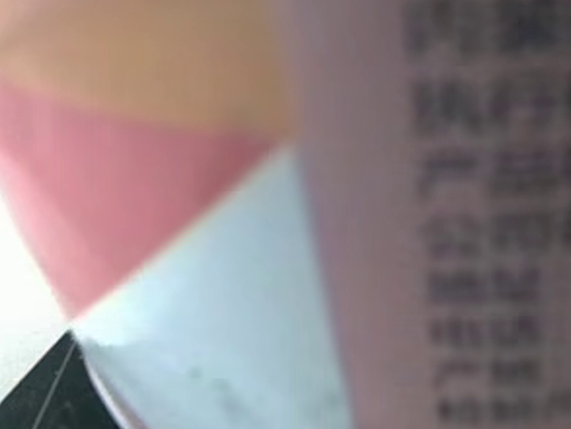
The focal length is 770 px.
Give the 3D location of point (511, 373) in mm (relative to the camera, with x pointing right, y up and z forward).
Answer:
(15, -11, 51)

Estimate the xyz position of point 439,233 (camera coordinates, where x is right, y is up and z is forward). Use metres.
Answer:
(0.010, -0.001, 0.048)

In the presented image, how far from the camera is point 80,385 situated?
72 millimetres

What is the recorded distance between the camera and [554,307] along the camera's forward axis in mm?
50

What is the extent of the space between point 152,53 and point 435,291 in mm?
23

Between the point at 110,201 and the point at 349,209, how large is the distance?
18 mm

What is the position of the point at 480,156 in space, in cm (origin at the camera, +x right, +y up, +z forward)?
(1.2, 0.3, 4.6)

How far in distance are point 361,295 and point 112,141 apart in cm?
2.0

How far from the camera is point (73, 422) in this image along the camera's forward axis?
2.71 inches

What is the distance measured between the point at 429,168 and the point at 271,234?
0.011 m

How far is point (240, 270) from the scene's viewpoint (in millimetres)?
53

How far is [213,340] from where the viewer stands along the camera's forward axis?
5.7 centimetres

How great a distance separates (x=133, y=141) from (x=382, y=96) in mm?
17

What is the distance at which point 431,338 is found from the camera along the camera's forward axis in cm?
5.1

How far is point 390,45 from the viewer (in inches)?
1.71

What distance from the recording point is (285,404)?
2.22 inches

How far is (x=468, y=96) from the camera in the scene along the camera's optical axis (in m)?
0.044
